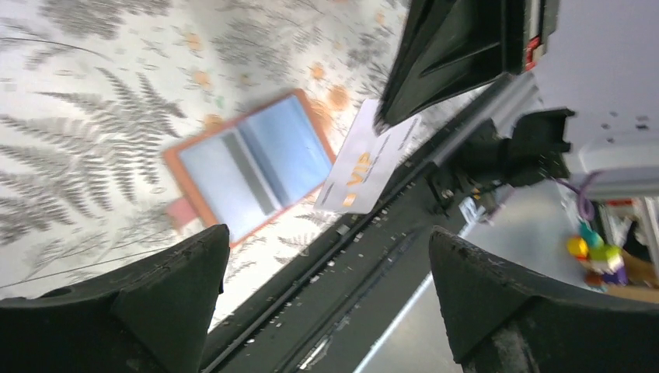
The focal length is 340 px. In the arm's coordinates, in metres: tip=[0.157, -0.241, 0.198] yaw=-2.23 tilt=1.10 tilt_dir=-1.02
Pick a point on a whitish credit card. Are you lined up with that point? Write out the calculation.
Whitish credit card: pixel (371, 153)
Where the gripper would land if lowered straight down: (209, 229)
Gap right in the image ≈ 0.068 m
Gap up in the image ≈ 0.053 m
Image right, in the arm's axes = (cos(yaw), sin(yaw)) = (cos(-2.23), sin(-2.23)) = (-0.612, -0.790)
Image up, in the arm's axes = (-sin(yaw), cos(yaw)) = (0.790, -0.612)
Move = gap right × image right + gap up × image up = 0.068 × (-0.612, -0.790) + 0.053 × (0.790, -0.612) = (0.000, -0.086) m
Target = tip + move = (0.157, -0.241) + (0.000, -0.086) = (0.157, -0.327) m
Length of the move = √(0.000² + (-0.086)²) = 0.086 m
Lined up (within 0.02 m)? 0.086 ≥ 0.02, so no
